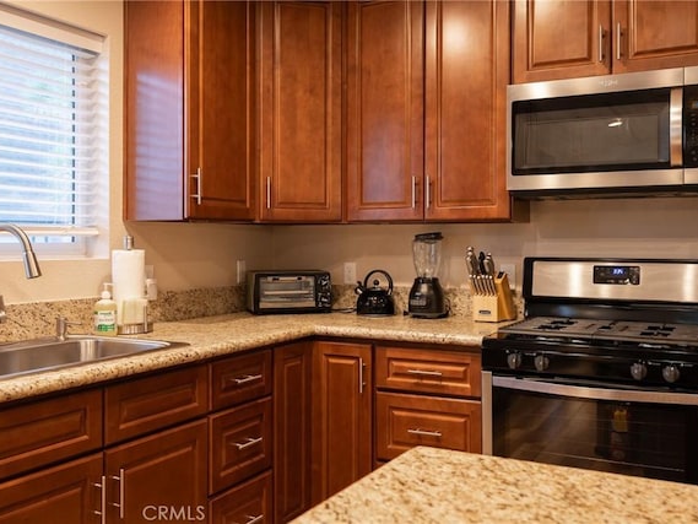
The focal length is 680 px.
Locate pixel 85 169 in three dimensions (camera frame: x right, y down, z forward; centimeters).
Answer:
(-102, -36, 263)

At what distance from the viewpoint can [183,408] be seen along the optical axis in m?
2.10

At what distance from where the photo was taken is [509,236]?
3.02 m

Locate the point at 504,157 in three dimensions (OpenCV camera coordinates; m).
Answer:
(0.62, -0.41, 2.70)

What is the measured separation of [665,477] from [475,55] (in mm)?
1708

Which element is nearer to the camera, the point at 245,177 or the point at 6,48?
the point at 6,48

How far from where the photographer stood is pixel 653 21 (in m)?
2.45

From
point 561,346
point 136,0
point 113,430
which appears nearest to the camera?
point 113,430

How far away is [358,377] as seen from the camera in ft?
8.66

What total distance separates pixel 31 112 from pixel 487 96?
1.73 m

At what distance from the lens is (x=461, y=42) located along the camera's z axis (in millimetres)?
2784

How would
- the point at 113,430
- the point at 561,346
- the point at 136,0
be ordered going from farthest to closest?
1. the point at 136,0
2. the point at 561,346
3. the point at 113,430

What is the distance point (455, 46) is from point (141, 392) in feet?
6.03

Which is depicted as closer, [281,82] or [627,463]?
[627,463]

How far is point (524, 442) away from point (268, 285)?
1.37 m

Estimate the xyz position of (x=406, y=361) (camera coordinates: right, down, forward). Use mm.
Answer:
(217, 374, 2557)

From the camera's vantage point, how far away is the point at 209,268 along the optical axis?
315 cm

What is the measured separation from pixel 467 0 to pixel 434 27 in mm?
168

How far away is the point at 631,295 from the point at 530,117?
82cm

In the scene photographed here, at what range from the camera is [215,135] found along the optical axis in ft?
8.82

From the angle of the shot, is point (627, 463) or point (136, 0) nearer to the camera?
point (627, 463)

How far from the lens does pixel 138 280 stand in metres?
2.54

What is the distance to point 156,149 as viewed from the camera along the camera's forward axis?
263cm
